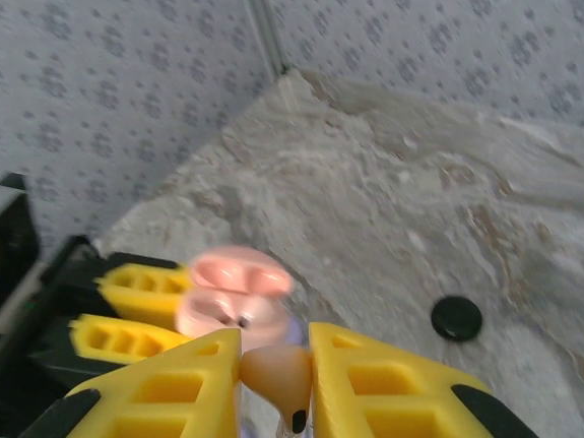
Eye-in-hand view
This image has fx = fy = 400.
Q: what is distance between the black disc at column 457, row 317 and the open case at column 234, row 301
A. 313 millimeters B. 656 millimeters
A: A. 313 millimeters
Q: Width across the black disc at column 457, row 317, please.
A. 232 millimeters B. 49 millimeters C. 82 millimeters D. 138 millimeters
A: B. 49 millimeters
Q: What's the depth to the black disc at column 457, row 317?
A. 736 millimeters B. 399 millimeters
A: B. 399 millimeters
